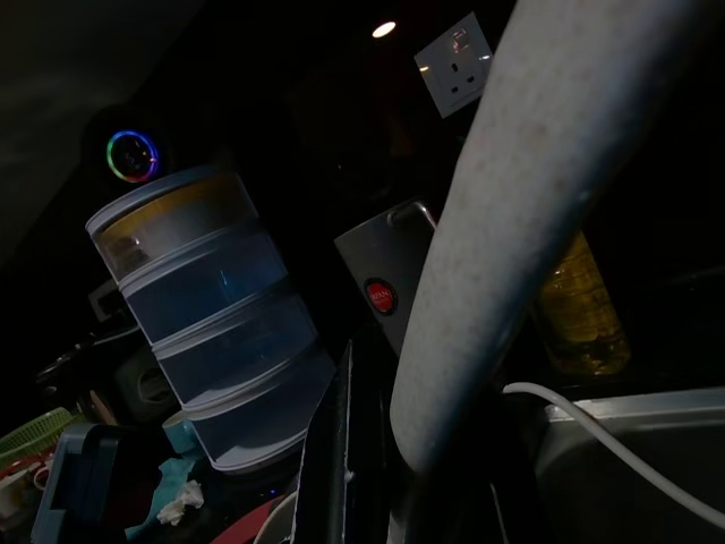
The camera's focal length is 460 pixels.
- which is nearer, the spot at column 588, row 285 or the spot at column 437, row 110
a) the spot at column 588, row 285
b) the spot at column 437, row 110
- a
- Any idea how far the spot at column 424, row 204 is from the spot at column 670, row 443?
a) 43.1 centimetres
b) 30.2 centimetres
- b
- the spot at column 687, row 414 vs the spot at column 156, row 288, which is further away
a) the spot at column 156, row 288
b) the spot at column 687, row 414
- a
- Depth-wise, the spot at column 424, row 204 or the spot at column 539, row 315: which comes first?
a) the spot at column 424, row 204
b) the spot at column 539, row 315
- a
